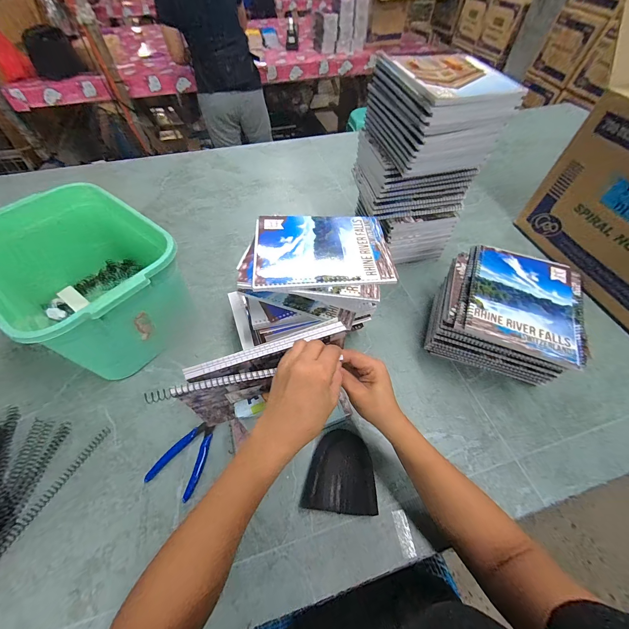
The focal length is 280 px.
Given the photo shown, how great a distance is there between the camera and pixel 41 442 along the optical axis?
1.466 ft

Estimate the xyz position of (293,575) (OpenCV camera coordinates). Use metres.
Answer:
(-0.027, 0.336, 0.361)

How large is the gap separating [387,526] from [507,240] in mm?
734

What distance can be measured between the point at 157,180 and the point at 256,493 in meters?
0.987

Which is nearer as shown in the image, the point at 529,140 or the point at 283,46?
the point at 529,140

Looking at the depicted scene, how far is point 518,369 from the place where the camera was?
0.481m

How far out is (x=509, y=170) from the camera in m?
1.034

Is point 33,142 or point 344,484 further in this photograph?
point 33,142

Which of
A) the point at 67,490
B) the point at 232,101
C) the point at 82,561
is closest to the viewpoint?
the point at 82,561

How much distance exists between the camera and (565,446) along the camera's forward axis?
0.448m

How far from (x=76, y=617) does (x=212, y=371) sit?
1.147 ft

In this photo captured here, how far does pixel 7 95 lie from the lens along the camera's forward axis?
153.2 centimetres

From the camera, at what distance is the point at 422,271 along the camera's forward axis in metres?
0.672

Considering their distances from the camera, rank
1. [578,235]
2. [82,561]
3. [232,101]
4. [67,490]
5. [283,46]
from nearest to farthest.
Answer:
[82,561] → [67,490] → [578,235] → [232,101] → [283,46]

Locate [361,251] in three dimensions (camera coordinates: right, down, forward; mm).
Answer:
(71, -95, 422)

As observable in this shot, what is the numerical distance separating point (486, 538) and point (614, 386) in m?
0.412

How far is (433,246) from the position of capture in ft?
2.112

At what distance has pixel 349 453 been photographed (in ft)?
1.401

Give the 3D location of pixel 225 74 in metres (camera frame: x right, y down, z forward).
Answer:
(-0.502, -1.354, 1.580)

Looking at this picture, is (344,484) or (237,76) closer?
(344,484)

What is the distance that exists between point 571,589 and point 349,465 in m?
0.250

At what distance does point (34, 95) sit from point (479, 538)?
2.619 metres

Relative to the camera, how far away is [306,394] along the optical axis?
26.4 cm
